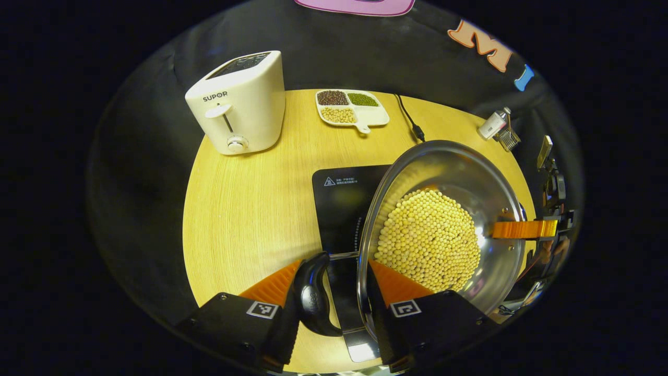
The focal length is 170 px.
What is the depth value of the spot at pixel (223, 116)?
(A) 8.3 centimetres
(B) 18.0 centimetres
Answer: (B) 18.0 centimetres
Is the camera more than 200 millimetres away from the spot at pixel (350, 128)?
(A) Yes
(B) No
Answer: (A) Yes
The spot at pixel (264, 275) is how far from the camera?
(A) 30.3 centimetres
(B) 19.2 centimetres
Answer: (B) 19.2 centimetres
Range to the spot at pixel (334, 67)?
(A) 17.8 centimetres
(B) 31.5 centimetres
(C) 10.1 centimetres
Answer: (B) 31.5 centimetres
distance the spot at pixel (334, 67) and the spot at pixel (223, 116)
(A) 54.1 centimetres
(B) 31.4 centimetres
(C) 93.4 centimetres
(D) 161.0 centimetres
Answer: (B) 31.4 centimetres
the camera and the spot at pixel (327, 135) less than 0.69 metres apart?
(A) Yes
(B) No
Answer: (A) Yes
